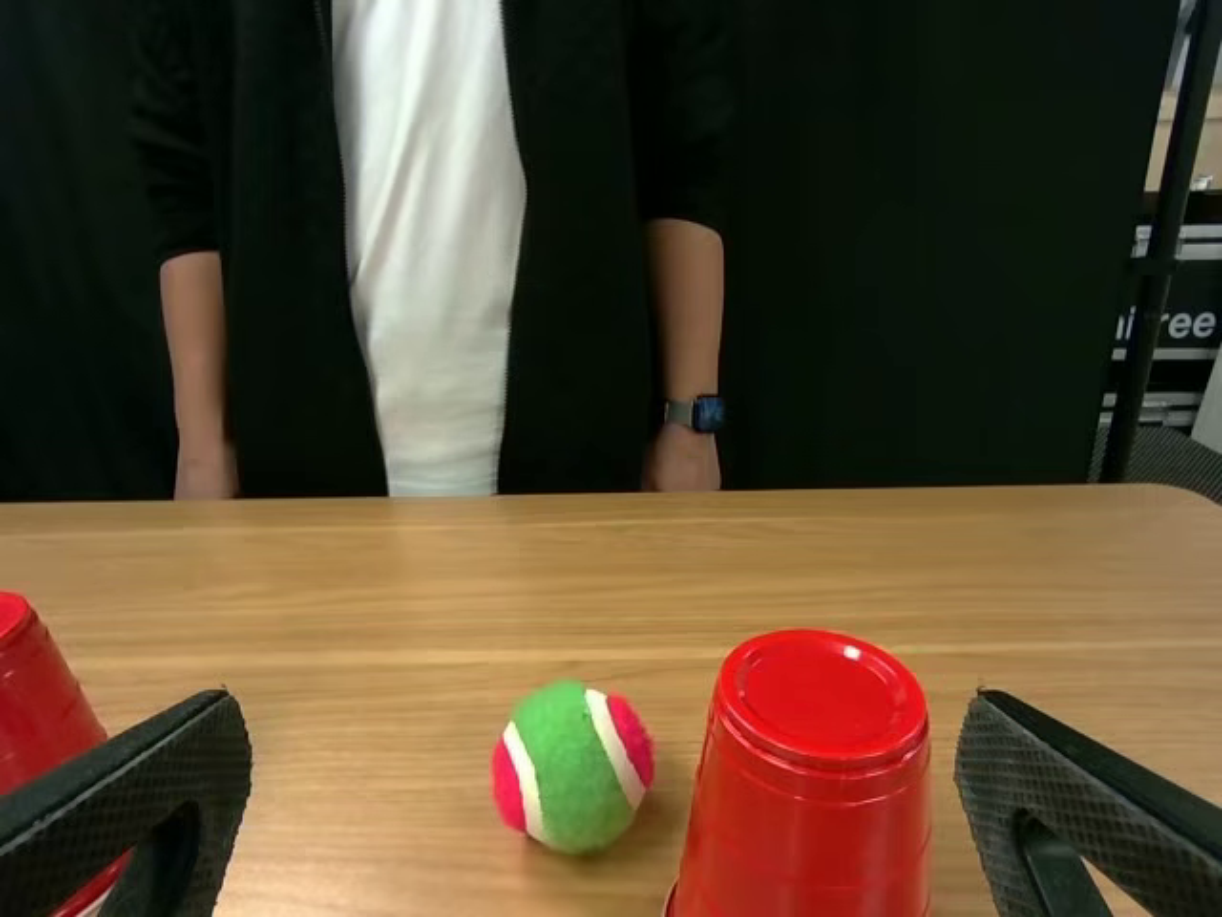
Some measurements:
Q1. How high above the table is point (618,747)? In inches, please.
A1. About 2.1 inches

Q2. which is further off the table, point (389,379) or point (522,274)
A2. Point (522,274)

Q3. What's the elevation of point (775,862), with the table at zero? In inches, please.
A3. About 3.2 inches

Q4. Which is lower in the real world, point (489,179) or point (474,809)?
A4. Point (474,809)

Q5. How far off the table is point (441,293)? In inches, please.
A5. About 6.7 inches

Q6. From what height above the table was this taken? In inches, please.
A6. About 10.3 inches

